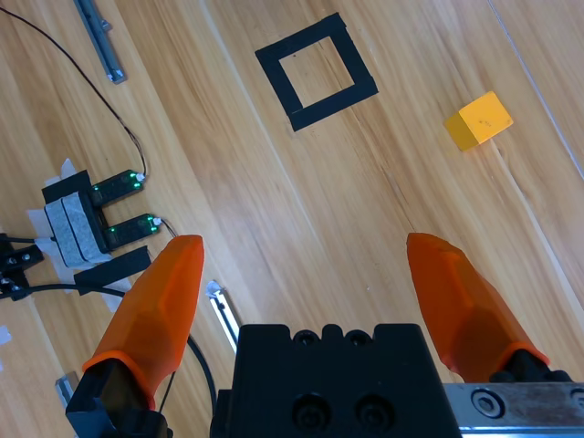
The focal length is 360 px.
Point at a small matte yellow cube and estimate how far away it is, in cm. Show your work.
Position in the image: (484, 118)
Edge pixels: (467, 105), (488, 139)
Size in pixels = √((488 − 467)² + (139 − 105)²) = 40 px
Physical size ≈ 3.9 cm
Distance from the camera = focal length × physical size / size in pixels = 360 × 3.9 / 40 = 35.1 cm
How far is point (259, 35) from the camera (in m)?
0.397
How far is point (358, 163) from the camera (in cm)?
38.7
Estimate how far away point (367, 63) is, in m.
0.391
